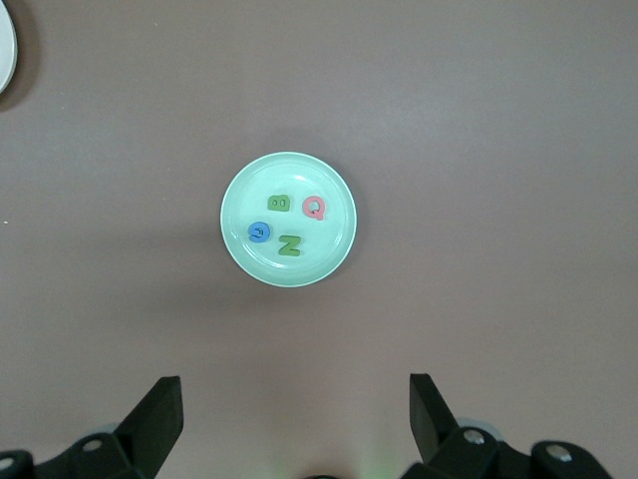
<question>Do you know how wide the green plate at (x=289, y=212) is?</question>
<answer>approx. 0.199 m</answer>
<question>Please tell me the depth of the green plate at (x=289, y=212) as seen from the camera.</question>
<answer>approx. 0.581 m</answer>
